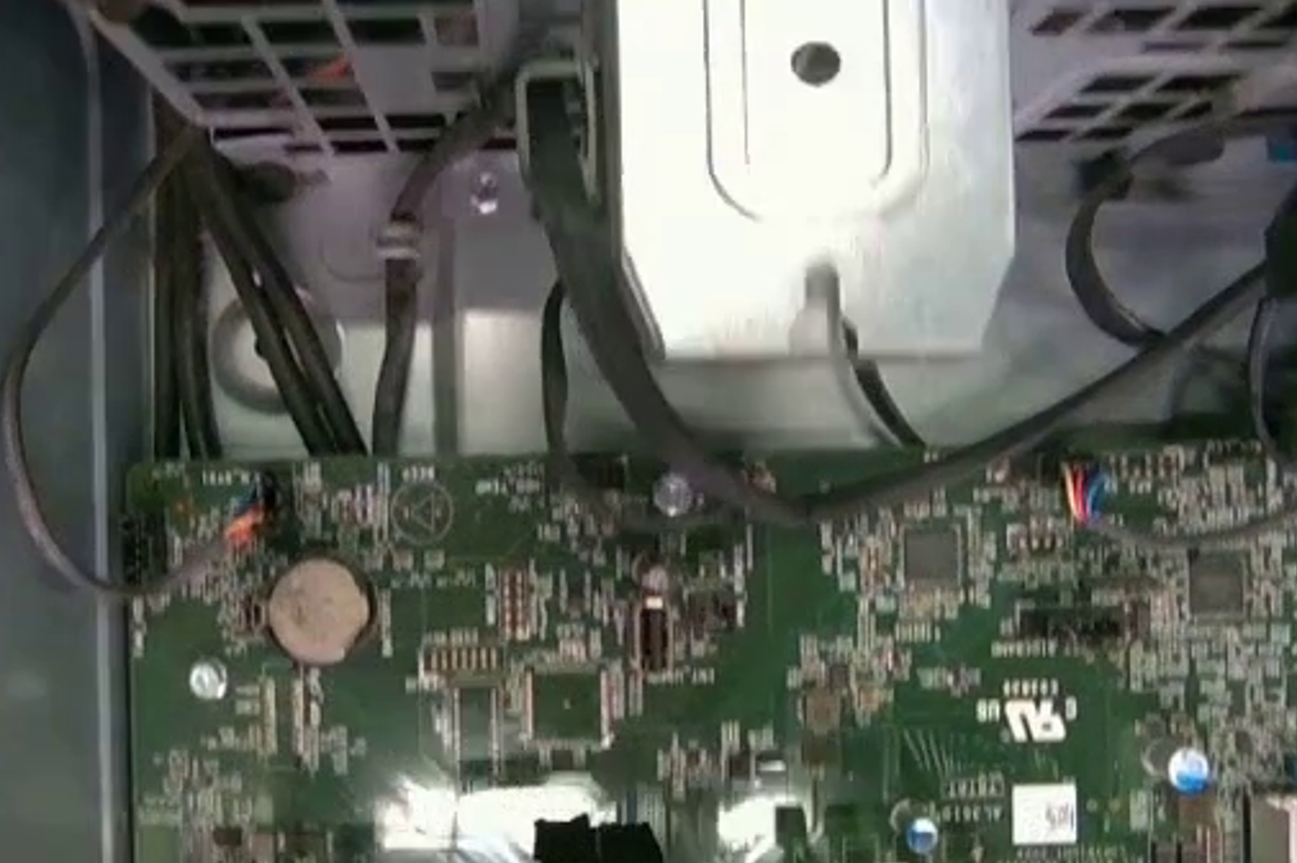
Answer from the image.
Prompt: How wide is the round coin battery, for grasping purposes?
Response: 2.2 cm

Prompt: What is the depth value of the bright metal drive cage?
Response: 12.4 cm

